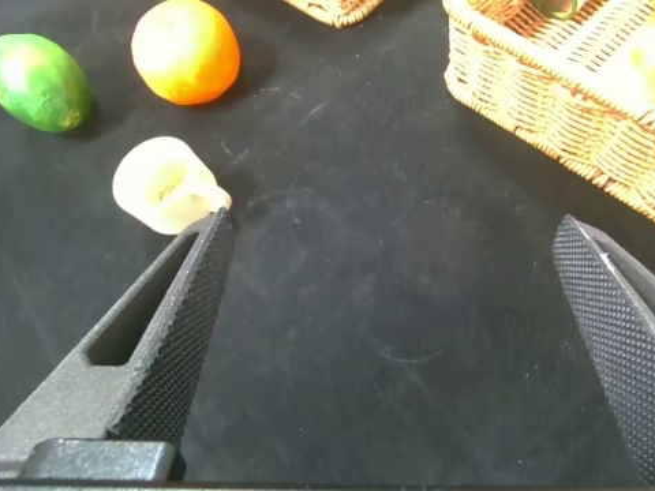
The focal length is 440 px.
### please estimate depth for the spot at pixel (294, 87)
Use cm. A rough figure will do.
33 centimeters.

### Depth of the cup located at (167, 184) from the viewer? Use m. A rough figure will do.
0.28 meters.

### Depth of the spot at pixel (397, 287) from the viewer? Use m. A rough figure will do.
0.26 meters.

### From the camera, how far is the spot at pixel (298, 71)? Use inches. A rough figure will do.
13 inches.

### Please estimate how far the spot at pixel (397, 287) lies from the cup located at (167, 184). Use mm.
154 millimeters.

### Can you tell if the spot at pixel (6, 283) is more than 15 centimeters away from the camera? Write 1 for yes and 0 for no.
1

